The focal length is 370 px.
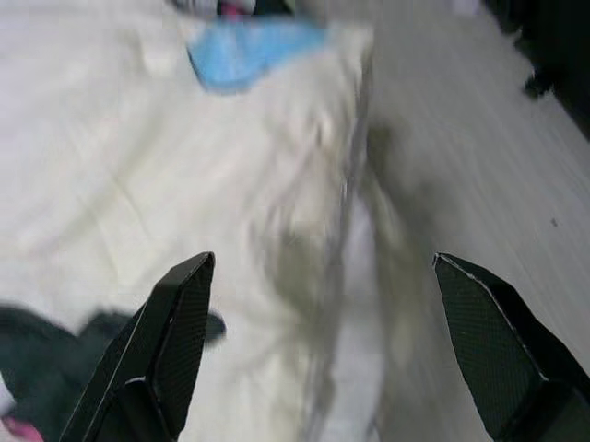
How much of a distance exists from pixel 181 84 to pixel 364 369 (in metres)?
0.220

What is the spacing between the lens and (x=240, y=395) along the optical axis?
0.169 meters

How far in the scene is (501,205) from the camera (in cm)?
73.5

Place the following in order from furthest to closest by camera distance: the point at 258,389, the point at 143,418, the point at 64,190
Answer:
the point at 64,190 → the point at 258,389 → the point at 143,418

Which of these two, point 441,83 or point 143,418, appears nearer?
point 143,418

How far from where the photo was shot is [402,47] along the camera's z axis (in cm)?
90.5

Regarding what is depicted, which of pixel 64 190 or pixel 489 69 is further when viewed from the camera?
pixel 489 69

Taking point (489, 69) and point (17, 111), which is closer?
point (17, 111)

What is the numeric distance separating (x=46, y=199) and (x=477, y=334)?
0.236 metres

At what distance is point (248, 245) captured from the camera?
187mm

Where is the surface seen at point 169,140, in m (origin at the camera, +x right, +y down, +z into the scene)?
(-0.076, -0.044, 0.223)

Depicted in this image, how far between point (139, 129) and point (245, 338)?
146mm

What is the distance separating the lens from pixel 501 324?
7.9 cm

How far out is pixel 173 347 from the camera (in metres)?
0.076

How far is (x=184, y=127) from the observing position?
0.225 m

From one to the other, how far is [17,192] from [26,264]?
0.049 metres

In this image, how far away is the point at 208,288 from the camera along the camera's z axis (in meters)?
0.107

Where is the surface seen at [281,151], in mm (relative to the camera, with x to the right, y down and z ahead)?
(-8, -34, 204)

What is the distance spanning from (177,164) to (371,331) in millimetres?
168

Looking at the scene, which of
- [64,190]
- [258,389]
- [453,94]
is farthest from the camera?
[453,94]

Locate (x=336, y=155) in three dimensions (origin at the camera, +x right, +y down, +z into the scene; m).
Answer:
(0.024, -0.035, 0.220)

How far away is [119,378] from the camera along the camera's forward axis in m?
0.065

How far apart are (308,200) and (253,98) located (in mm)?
71
